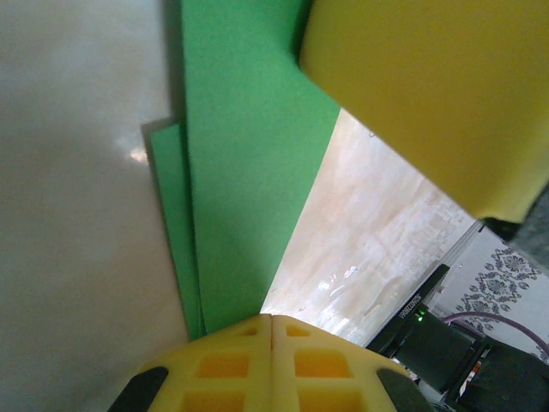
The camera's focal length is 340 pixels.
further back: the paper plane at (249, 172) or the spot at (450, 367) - the spot at (450, 367)
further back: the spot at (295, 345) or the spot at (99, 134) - the spot at (295, 345)
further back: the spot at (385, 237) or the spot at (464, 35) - the spot at (385, 237)
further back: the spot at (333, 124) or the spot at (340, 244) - the spot at (340, 244)
